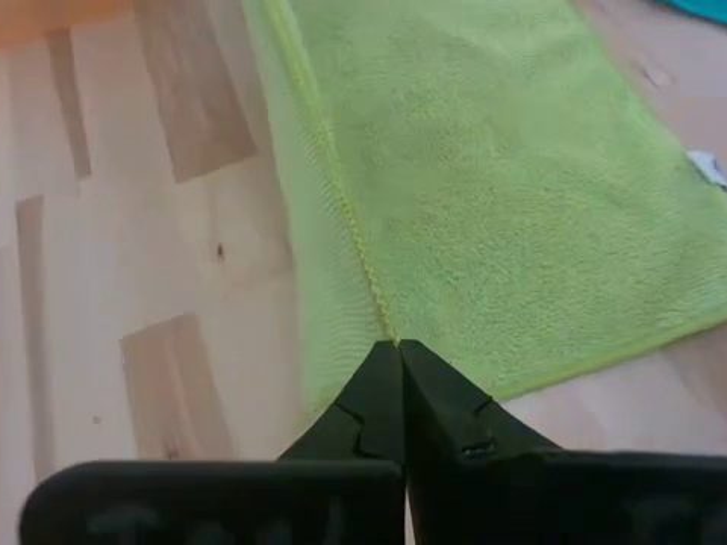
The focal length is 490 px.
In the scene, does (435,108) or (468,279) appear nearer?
(468,279)

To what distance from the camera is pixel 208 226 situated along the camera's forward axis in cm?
24.3

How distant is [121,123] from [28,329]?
126 mm

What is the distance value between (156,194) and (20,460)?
13.7cm

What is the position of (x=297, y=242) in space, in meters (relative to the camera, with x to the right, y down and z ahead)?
(-0.032, -0.014, 0.234)

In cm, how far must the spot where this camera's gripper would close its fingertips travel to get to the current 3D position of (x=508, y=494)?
6.2

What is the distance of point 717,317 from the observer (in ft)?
0.680

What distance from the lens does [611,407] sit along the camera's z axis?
0.194m

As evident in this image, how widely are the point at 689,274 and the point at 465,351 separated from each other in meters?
0.103

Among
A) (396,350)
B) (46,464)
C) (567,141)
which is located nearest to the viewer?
(396,350)

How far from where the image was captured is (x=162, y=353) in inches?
8.48

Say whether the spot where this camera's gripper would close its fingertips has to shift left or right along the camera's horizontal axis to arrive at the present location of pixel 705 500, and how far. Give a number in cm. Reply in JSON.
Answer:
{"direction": "right", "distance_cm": 1.9}

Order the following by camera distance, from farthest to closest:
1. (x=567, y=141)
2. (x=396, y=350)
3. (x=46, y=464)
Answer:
(x=567, y=141)
(x=46, y=464)
(x=396, y=350)

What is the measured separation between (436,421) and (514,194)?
0.190 meters

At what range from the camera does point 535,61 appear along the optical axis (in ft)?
0.903

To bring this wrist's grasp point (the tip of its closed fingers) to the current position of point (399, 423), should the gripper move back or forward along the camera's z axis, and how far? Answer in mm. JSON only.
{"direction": "back", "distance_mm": 40}

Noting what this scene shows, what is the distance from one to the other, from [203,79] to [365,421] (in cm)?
27.5

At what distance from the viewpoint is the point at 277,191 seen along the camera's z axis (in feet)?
0.816

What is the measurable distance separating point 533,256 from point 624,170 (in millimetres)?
67

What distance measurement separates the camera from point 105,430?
202 millimetres

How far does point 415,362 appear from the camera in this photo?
9.3cm

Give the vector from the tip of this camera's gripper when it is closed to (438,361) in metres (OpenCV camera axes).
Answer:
(0.008, -0.002, -0.015)

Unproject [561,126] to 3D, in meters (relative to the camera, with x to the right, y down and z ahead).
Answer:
(0.101, -0.075, 0.255)

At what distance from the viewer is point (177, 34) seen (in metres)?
0.307

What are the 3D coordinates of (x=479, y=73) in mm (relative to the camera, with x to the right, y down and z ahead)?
(64, -110, 274)

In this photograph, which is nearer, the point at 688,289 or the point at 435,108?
the point at 688,289
